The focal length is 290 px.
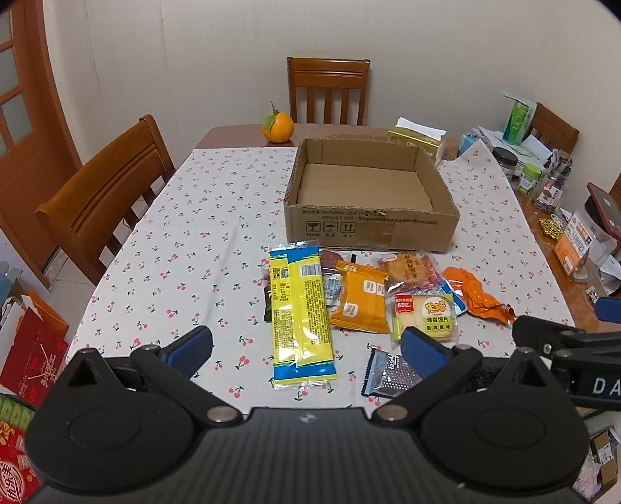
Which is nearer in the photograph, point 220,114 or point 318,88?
point 318,88

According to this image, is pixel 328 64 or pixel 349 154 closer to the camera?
pixel 349 154

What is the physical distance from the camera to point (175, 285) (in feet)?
1.25

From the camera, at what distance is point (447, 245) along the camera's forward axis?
407 mm

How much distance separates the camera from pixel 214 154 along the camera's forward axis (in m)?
0.65

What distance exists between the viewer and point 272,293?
1.135 ft

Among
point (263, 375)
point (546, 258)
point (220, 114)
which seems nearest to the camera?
point (263, 375)

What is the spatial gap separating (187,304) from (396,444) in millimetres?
360

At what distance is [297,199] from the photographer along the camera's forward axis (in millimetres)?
488

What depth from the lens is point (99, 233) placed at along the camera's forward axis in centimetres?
45.4

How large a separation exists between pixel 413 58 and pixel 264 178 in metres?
1.12

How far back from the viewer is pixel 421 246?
410 millimetres

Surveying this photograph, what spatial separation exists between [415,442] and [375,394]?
10.10 inches

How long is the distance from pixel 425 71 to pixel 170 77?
1.31 meters

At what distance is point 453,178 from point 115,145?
2.498 ft

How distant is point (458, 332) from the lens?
32.7 cm

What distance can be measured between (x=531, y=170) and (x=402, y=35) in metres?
0.97

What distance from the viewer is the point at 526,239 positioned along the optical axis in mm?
444

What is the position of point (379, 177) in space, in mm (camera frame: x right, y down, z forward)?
(146, -168, 555)

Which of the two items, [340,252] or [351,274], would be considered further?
[340,252]

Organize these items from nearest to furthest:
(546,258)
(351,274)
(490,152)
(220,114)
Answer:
(351,274) → (546,258) → (490,152) → (220,114)

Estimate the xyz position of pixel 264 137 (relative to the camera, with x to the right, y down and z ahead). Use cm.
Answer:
(-11.5, -32.9, 71.9)

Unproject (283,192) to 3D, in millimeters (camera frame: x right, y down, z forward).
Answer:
(-45, -128, 535)
